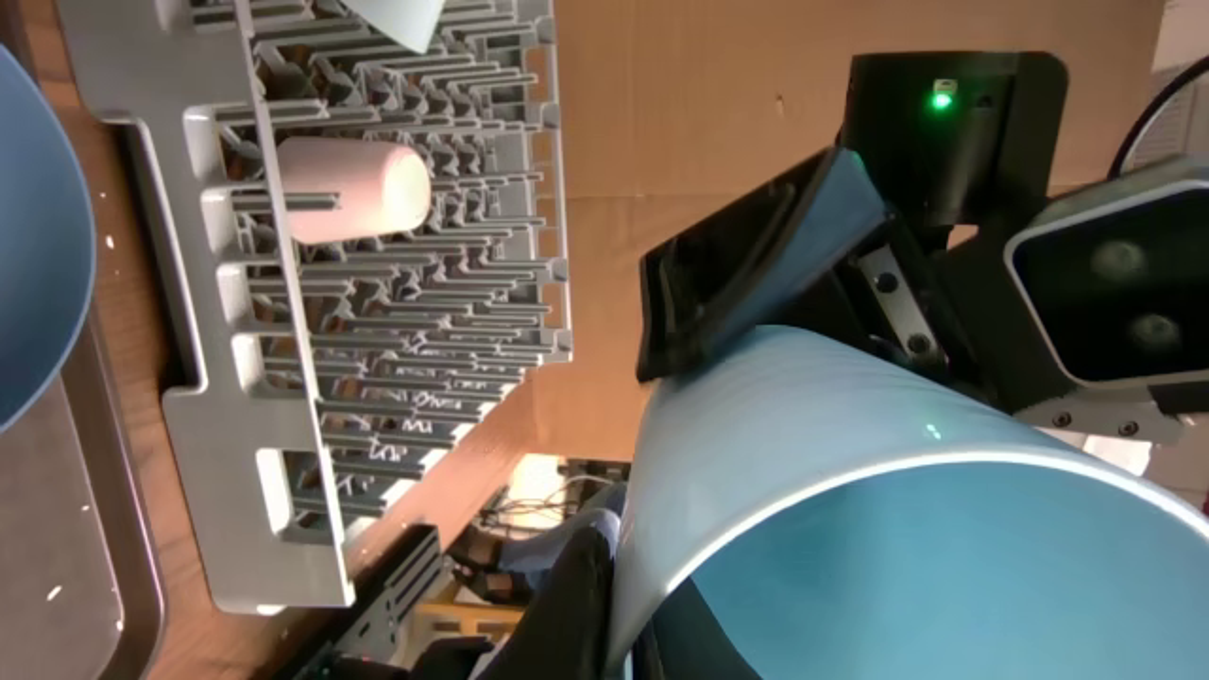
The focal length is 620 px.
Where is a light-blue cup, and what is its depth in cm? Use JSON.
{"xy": [48, 238], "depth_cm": 26.5}
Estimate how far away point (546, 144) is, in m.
0.772
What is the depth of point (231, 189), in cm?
31.6
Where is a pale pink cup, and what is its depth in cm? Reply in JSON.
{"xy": [367, 170], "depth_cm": 38.8}
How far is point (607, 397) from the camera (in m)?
0.951
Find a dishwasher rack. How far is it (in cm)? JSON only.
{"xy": [363, 340], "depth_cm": 51.1}
